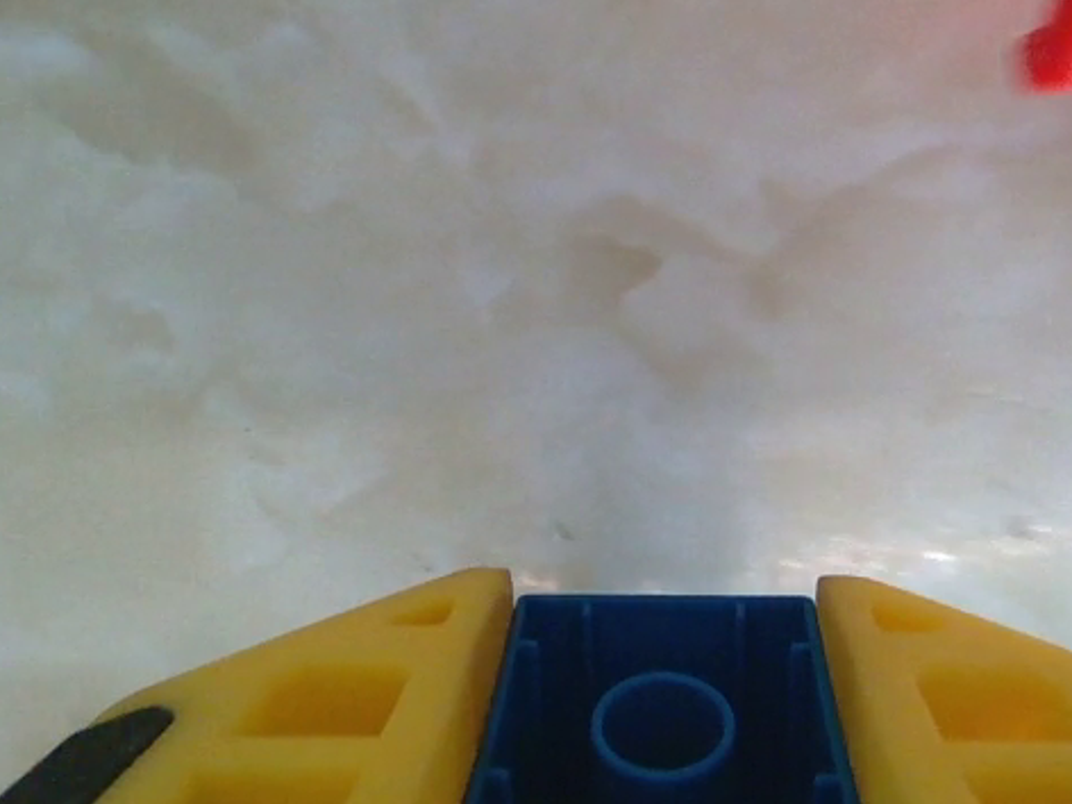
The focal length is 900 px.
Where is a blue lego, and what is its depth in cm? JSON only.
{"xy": [648, 712], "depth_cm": 8.1}
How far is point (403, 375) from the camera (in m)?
0.126
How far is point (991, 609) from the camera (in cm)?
13.3
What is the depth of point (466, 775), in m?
0.070
